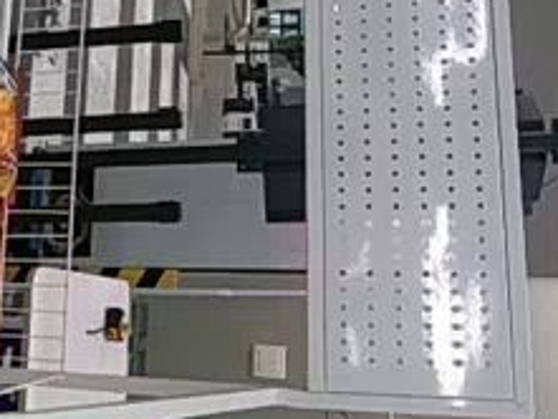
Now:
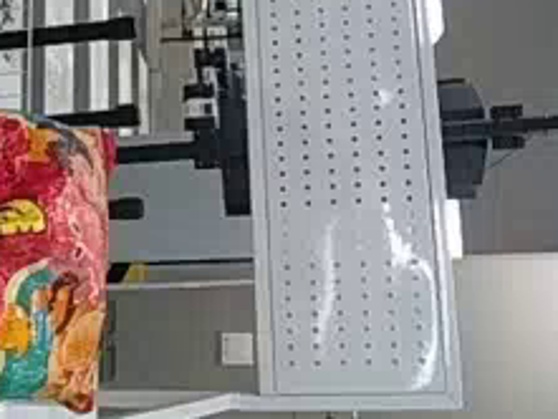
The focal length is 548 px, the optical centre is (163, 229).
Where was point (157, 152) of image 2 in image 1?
[198, 155]
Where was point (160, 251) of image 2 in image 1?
[194, 257]
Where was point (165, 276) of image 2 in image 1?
[198, 283]
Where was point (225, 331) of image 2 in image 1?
[259, 343]
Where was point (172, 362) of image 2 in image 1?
[202, 371]
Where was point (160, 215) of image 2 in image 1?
[197, 221]
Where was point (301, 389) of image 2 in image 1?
[354, 388]
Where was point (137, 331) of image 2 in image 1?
[168, 338]
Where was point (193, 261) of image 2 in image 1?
[228, 269]
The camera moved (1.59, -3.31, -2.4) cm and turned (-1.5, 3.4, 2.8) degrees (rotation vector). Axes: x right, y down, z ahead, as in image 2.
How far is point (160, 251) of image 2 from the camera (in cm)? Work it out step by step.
Match in image 1: (194, 257)
Lens distortion: small
Corrected for the turn = (194, 257) rotated by (1.5, -3.4, -2.8) degrees = (162, 242)
Disparity in y = 242 − 251 = -9 px, too small to triangulate
Depth by eye ≈ 223.2 cm
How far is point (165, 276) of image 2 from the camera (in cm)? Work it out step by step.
Match in image 1: (198, 283)
Lens distortion: small
Corrected for the turn = (198, 283) rotated by (1.5, -3.4, -2.8) degrees = (168, 267)
Disparity in y = 267 − 276 = -9 px, too small to triangulate
Depth by eye ≈ 224.6 cm
